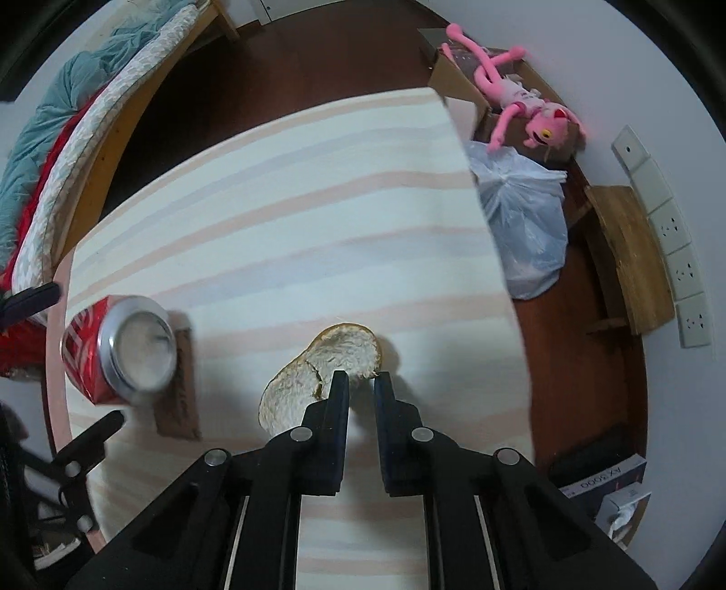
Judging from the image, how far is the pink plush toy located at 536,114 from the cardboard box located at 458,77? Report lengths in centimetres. 22.2 centimetres.
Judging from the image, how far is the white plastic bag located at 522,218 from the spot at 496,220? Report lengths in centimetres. 5.6 centimetres.
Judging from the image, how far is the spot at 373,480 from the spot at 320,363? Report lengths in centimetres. 6.6 centimetres.
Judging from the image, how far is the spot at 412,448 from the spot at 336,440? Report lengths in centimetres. 2.4 centimetres.
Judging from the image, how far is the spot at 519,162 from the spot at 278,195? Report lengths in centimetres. 48.0 centimetres.
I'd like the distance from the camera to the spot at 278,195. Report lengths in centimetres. 16.1 centimetres.
